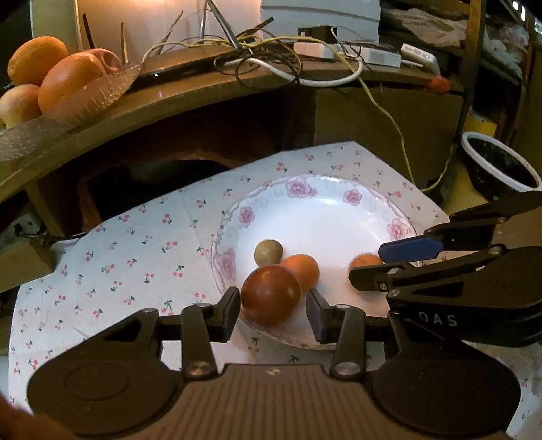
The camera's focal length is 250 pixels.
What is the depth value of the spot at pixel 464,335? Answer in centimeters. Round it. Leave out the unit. 7
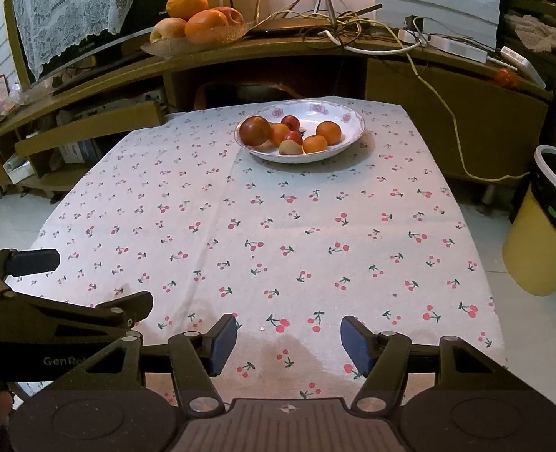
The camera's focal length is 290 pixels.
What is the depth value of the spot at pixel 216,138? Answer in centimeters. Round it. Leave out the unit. 45
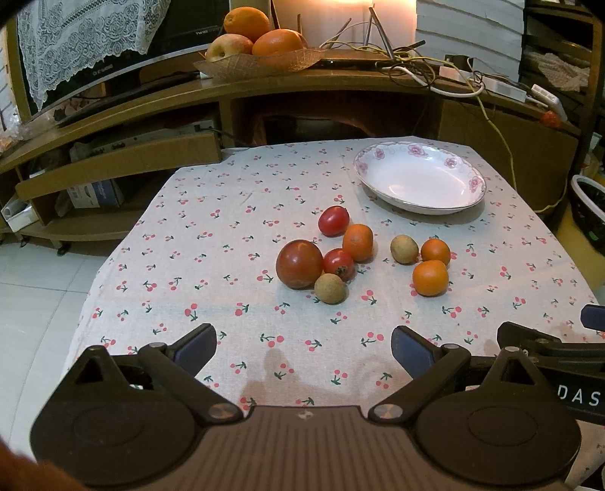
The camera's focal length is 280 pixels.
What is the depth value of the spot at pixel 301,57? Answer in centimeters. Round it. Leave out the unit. 36
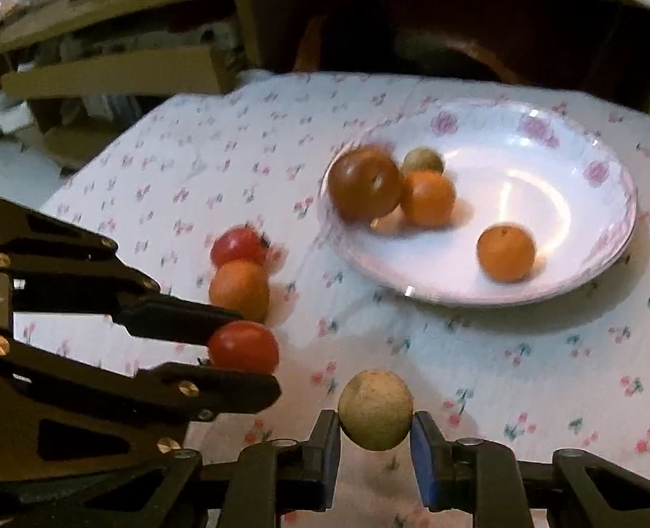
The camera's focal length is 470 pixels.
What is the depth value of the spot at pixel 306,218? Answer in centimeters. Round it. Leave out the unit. 30
